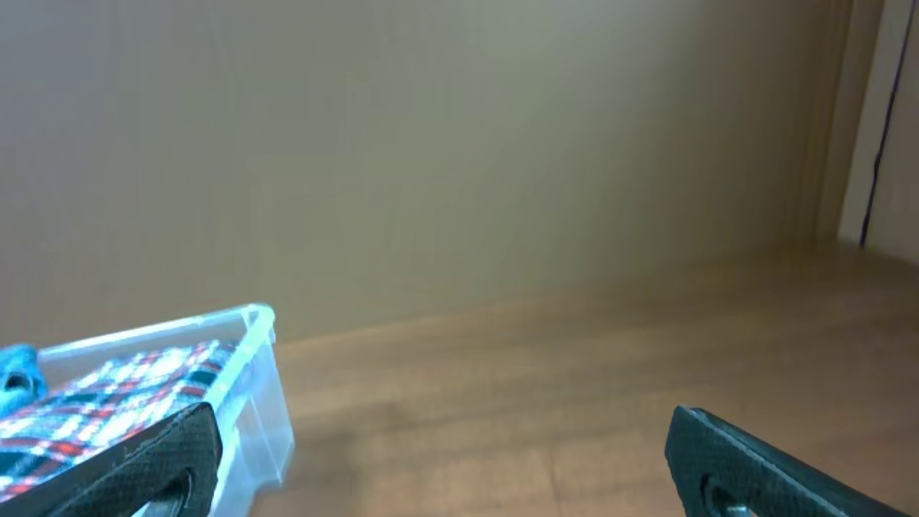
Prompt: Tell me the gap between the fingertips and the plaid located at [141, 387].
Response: Distance is 0.349 metres.

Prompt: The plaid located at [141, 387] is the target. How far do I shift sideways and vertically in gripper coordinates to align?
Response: The gripper should go 0.236 metres left and 0.161 metres down.

